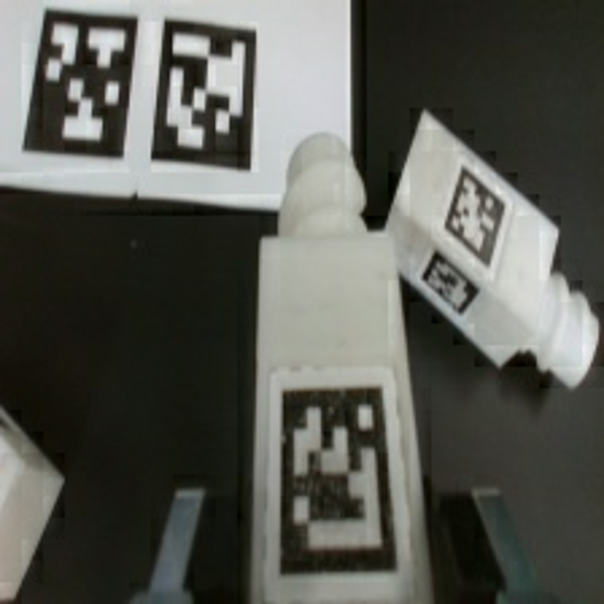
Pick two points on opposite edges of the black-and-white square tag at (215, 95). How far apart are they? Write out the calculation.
Real size ≈ 4.5 cm
Edge pixels: (161, 90), (252, 99)
Size in the image = √((252 − 161)² + (99 − 90)²) = 91 px
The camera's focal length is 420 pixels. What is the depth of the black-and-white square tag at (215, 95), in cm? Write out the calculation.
Depth = focal length × real size ÷ size in the image = 420 × 4.5 ÷ 91 = 20.8 cm
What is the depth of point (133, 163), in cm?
20.5
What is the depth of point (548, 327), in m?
0.18
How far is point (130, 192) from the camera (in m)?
0.20
